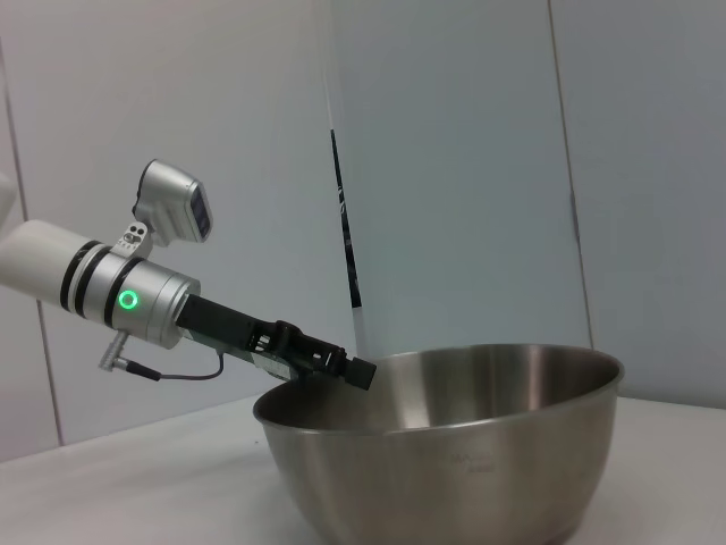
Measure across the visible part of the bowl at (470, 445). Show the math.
Real size ~ 18.4 cm
Edges: (270, 445), (608, 445)
Size in the image = 608 - 270 = 338 px
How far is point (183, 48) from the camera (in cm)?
86.6
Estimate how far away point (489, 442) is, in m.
0.327
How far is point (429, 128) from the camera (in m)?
0.848
